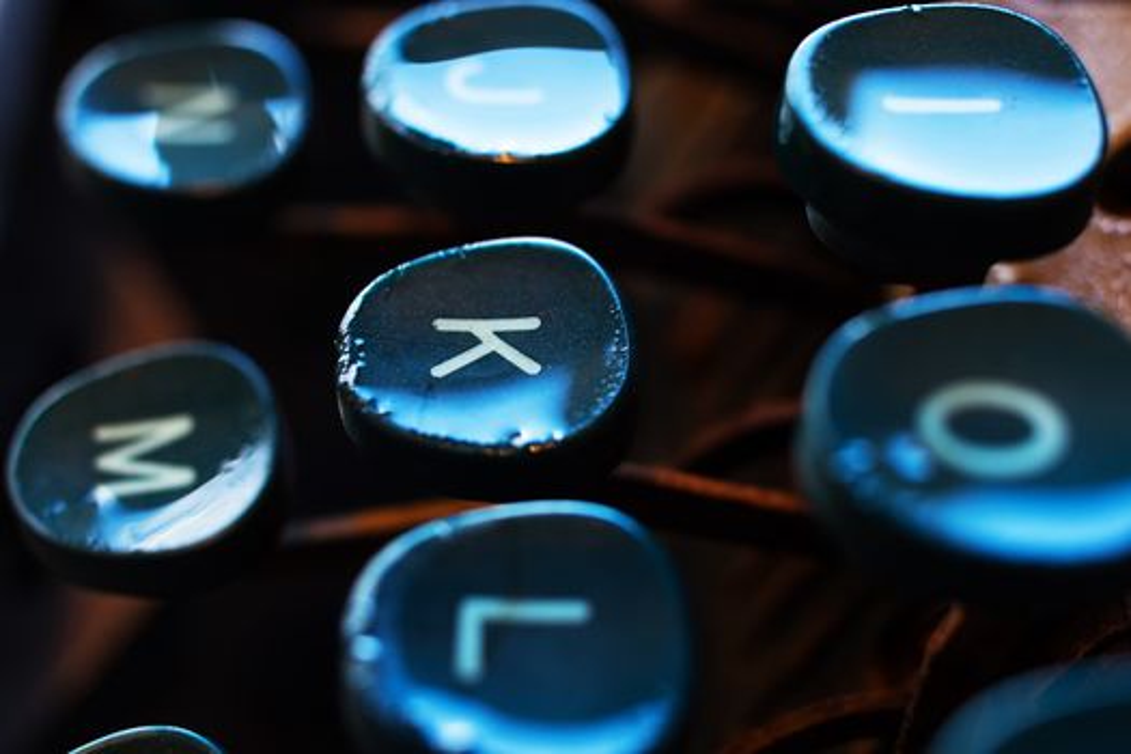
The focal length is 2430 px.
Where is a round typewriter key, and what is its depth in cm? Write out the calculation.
Position in the image: (490, 369)
Opposite edges: (339, 371), (630, 365)
Apparent span = √((630 - 339)² + (371 - 365)²) = 291 px
Actual span ≈ 1.4 cm
Depth = focal length · actual span / apparent span = 2430 · 1.4 / 291 = 11.7 cm
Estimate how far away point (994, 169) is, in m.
0.114
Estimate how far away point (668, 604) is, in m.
0.105
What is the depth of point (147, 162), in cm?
15.3
